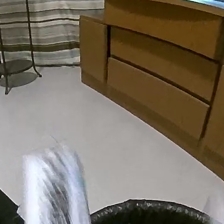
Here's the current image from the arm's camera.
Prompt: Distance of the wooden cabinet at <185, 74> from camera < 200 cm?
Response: Yep.

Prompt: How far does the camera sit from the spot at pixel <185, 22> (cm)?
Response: ~92.6 cm.

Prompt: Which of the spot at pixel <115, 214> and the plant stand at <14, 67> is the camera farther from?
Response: The plant stand at <14, 67>.

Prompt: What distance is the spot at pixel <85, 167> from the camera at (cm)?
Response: ~104.4 cm.

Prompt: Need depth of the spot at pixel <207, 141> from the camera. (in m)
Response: ~1.045 m.

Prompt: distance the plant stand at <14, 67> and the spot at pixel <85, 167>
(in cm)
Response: ~104.3 cm.

